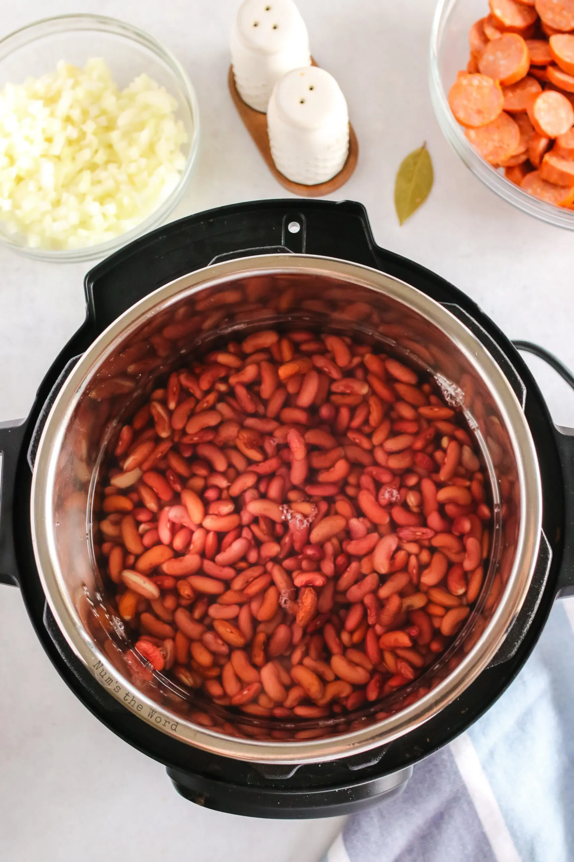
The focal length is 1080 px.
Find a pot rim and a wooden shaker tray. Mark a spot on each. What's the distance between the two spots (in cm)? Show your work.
Pot rim: pixel (395, 719), depth ~ 47.8 cm
Wooden shaker tray: pixel (264, 147), depth ~ 61.3 cm
Offset in the image plane ~ 29.4 cm
Depth offset = 61.3 - 47.8 = 13.5 cm
Distance = sqrt(offset in the image plane**2 + depth offset**2) = sqrt(29.4**2 + 13.5**2) = 32.4 cm
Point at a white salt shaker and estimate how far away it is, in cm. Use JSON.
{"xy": [308, 126], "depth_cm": 55.6}
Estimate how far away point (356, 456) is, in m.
0.556
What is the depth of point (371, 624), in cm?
53.8
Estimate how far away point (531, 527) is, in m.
0.486
